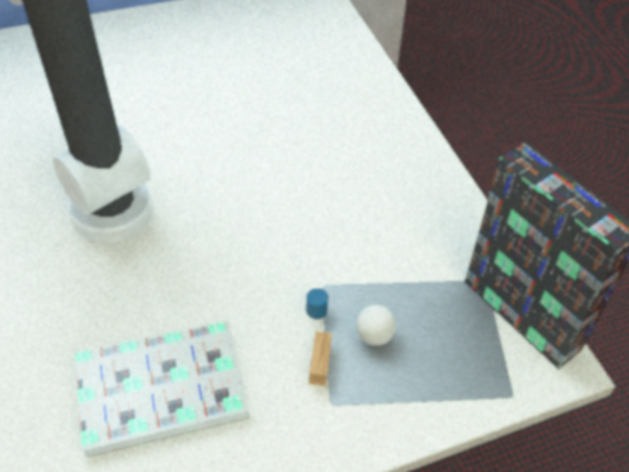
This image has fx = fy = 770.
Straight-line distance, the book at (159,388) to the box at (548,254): 54.1 cm.
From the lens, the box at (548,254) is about 99.7 cm away.
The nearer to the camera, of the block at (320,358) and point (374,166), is the block at (320,358).
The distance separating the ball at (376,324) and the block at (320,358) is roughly 8.9 cm.
